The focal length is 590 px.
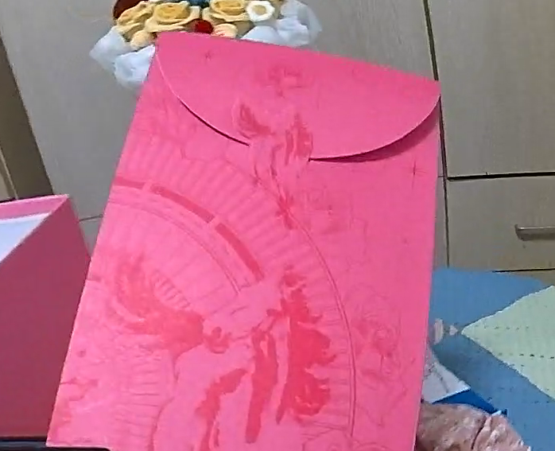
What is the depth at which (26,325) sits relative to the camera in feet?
0.952

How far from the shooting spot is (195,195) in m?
0.144

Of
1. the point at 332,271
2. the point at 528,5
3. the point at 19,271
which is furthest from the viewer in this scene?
the point at 528,5

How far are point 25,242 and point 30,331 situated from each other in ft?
0.157

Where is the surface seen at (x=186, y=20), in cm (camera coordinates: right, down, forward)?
(-10.1, -25.1, 68.2)

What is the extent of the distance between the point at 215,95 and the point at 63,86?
917mm

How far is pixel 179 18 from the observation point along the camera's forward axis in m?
0.684

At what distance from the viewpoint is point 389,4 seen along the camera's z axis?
0.875 m

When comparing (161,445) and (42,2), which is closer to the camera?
(161,445)

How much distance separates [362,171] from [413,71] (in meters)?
0.826

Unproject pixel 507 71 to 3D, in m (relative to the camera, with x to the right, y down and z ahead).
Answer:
(0.370, -0.264, 0.894)

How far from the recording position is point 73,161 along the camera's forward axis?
103.4 centimetres

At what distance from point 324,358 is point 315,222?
1.30 inches

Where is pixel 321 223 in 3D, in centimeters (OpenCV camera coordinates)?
(1.1, -0.1, 14.3)

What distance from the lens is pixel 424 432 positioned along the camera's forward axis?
23.2 centimetres

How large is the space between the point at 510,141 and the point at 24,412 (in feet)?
2.896

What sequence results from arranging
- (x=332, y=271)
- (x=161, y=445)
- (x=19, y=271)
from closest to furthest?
1. (x=161, y=445)
2. (x=332, y=271)
3. (x=19, y=271)

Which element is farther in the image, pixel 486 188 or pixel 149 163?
pixel 486 188

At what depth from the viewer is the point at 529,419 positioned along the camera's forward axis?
0.281m

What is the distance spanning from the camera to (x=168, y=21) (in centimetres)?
68.6

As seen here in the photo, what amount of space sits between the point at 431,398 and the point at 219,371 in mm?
174

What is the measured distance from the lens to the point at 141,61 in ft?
2.209

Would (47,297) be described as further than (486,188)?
No
